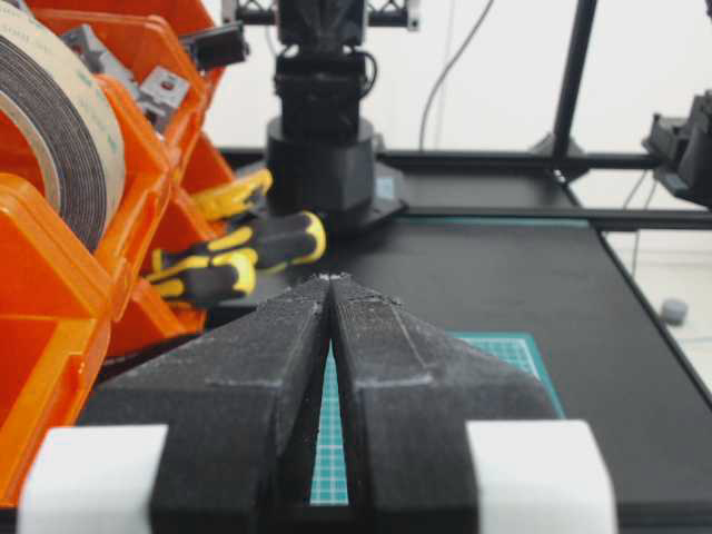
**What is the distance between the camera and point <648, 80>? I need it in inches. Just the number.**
69.7

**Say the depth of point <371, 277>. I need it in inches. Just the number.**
27.9

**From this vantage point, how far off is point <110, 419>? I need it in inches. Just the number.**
3.5

